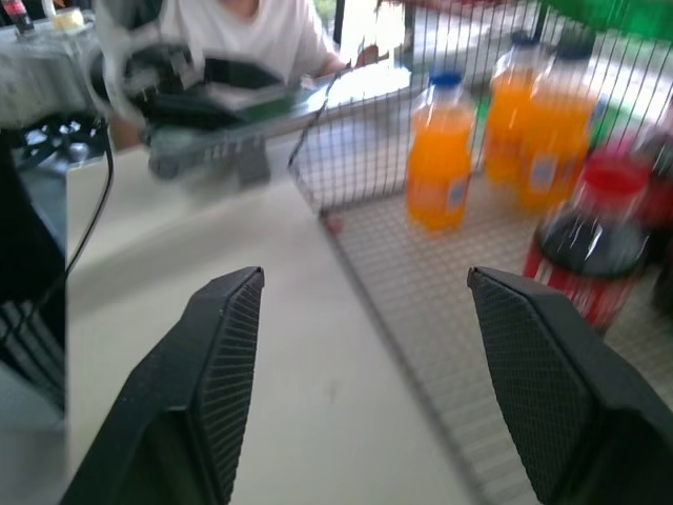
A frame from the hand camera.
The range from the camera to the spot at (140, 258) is 17 inches.
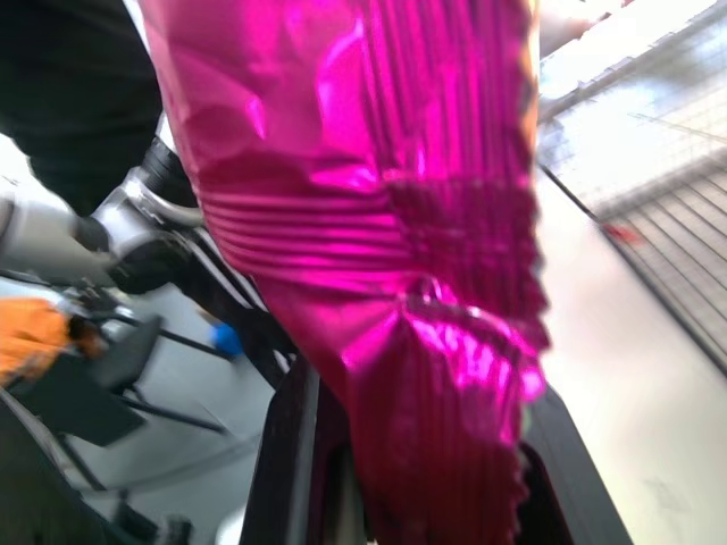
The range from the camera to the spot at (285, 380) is 3 inches.
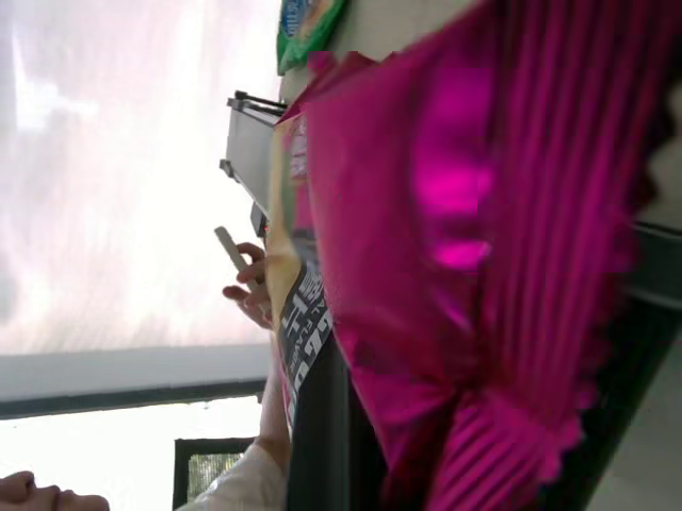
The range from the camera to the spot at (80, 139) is 33 inches.
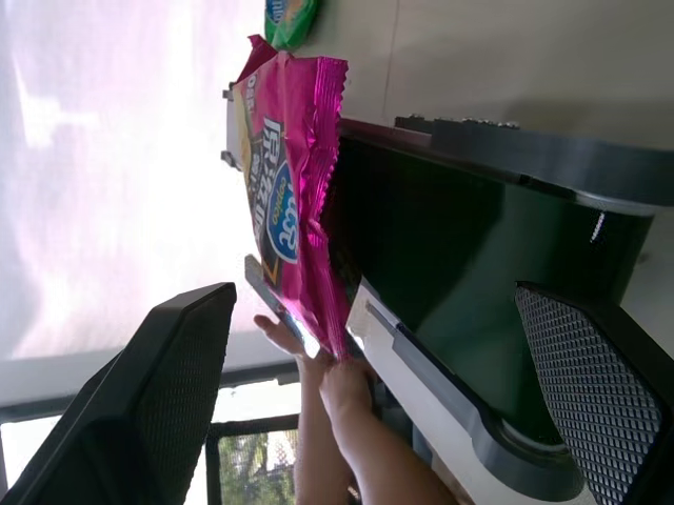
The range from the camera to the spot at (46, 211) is 35 inches.
